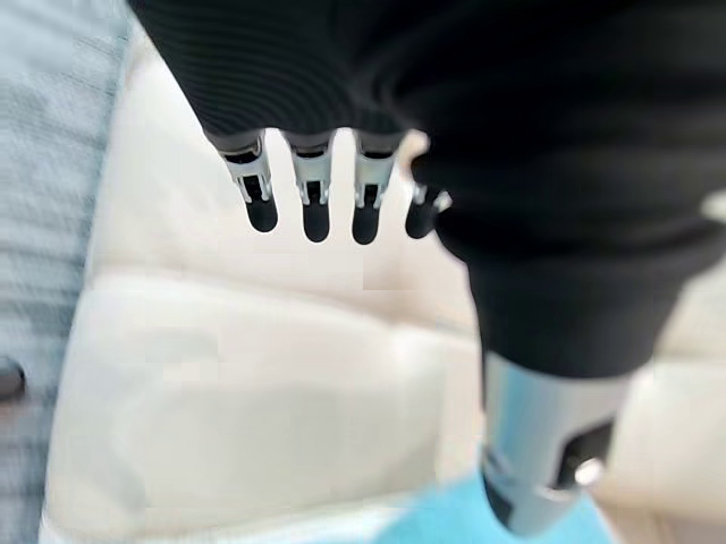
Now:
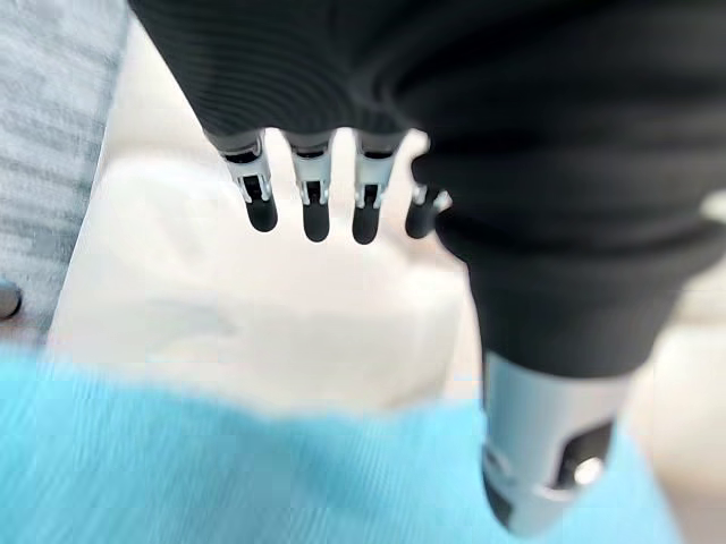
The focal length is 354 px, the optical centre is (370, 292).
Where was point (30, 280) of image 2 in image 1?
[31, 357]
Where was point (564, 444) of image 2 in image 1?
on the gripper
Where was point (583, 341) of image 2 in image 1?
on the gripper
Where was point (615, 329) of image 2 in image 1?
on the gripper
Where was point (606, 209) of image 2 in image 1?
on the gripper
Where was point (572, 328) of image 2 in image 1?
on the gripper
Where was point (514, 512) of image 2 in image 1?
on the gripper
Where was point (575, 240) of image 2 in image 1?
on the gripper
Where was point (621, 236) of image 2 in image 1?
on the gripper
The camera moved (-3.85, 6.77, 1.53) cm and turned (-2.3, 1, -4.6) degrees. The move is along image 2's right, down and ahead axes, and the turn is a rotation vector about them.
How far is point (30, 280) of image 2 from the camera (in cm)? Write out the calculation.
In image 1: (31, 357)
Lens distortion: small
Without the rotation = (31, 357) rotated by (2.3, -1, 4.6) degrees = (17, 316)
Shift in y = 316 − 280 = 36 px
Pixels from centre = 316 − 292 = 24 px
Depth = (focal length × move down − pixels from centre × move ahead) ÷ shift = (354 × 6.77 − 24 × 1.53) ÷ 36 = (2396.58 − 36.72) ÷ 36 = 2359.86 ÷ 36 = 65.6 cm
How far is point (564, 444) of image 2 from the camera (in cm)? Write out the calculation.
In image 1: it moves with the camera, so can't triangulate
Depth ≈ 6.8 cm
